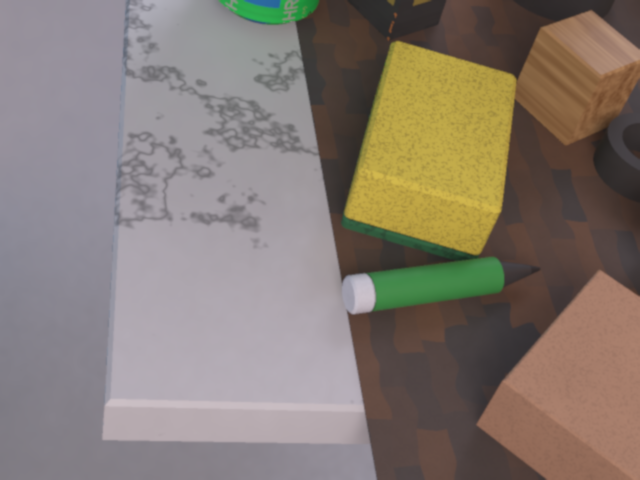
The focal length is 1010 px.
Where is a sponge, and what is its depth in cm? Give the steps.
Pixel: (433, 154)
Endpoints: (365, 133), (505, 173)
Span in pixels = sqrt((505 - 365)^2 + (173 - 133)^2) = 146 px
Physical span: about 6.4 cm
Depth = focal length * physical span / span in pixels = 1010 * 6.4 / 146 = 44.3 cm
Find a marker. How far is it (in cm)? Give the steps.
Pixel: (430, 283)
Endpoints: (439, 264), (443, 300)
Span in pixels = sqrt((443 - 439)^2 + (300 - 264)^2) = 36 px
Physical span: about 1.5 cm
Depth = focal length * physical span / span in pixels = 1010 * 1.5 / 36 = 42.1 cm
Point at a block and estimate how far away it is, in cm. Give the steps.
Pixel: (578, 76)
Endpoints: (538, 120), (614, 29)
Span in pixels = sqrt((614 - 538)^2 + (120 - 29)^2) = 119 px
Physical span: about 6.0 cm
Depth = focal length * physical span / span in pixels = 1010 * 6.0 / 119 = 50.9 cm
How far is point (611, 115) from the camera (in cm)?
53.4
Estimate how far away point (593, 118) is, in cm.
52.2
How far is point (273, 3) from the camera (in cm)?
52.8
